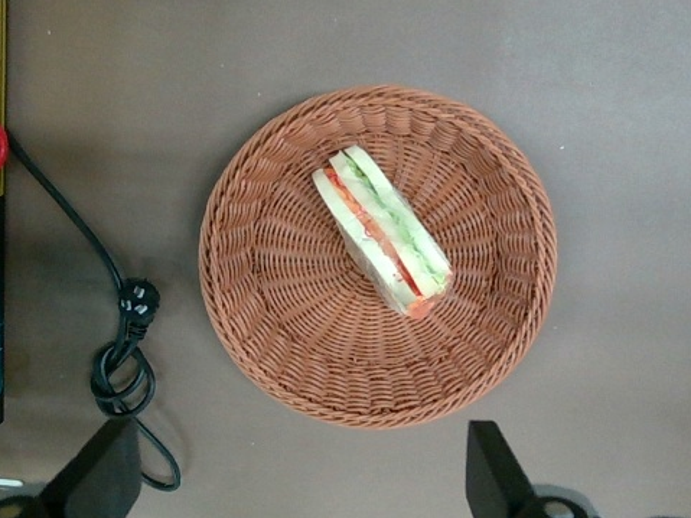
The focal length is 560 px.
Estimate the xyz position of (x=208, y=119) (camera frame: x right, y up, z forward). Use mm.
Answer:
(-119, 122, 486)

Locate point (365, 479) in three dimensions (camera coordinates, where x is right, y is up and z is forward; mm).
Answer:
(21, -227, 580)

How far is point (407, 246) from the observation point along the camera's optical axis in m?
0.40

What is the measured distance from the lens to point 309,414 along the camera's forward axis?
0.50 metres

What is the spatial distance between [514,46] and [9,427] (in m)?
0.60

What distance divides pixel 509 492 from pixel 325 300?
15.81 inches

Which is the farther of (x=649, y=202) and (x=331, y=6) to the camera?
(x=649, y=202)

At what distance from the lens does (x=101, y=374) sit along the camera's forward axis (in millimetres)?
532

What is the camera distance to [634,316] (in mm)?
529

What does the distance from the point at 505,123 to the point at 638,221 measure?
15.4cm

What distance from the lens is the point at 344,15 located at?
462 millimetres

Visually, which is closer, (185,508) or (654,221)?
(654,221)

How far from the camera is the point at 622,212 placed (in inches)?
19.79

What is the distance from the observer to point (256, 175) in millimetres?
458

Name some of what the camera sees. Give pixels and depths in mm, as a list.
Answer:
- sandwich (384, 231): 412 mm
- basket (258, 315): 508 mm

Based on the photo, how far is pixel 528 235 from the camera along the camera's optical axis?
0.46 meters

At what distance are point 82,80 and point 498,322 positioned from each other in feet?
1.38

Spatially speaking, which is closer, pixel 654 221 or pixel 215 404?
pixel 654 221
